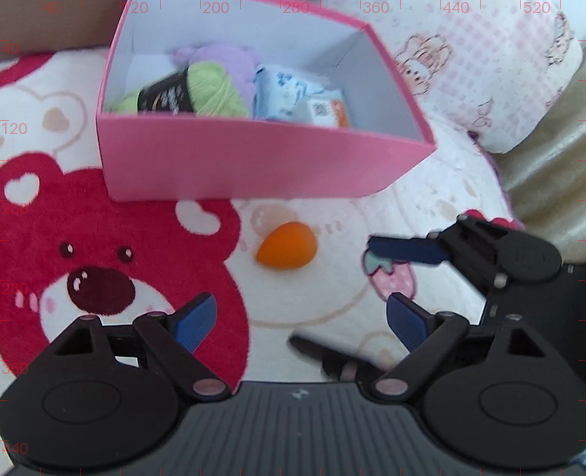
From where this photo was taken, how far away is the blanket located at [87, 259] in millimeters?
202 mm

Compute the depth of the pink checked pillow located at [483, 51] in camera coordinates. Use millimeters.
380 mm

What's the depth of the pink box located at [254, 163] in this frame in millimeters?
229 mm

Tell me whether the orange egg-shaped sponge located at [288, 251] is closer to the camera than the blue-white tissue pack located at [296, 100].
yes

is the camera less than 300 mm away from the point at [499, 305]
yes

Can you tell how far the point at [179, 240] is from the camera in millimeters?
244 mm

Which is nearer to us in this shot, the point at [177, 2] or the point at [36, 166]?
the point at [36, 166]

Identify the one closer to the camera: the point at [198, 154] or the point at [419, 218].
the point at [198, 154]

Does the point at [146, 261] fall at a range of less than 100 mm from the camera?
no

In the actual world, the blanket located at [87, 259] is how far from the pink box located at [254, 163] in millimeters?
151 mm

